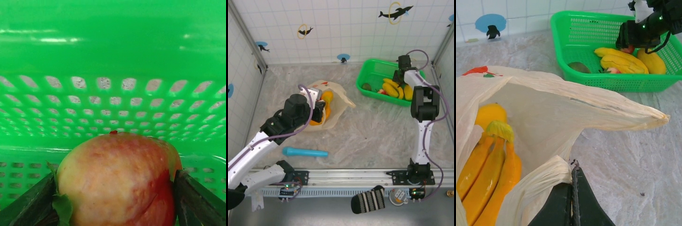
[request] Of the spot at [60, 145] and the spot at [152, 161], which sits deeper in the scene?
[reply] The spot at [60, 145]
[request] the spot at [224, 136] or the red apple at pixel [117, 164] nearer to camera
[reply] The red apple at pixel [117, 164]
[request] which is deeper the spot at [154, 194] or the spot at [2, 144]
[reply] The spot at [2, 144]
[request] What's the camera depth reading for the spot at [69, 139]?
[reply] About 4.5 in
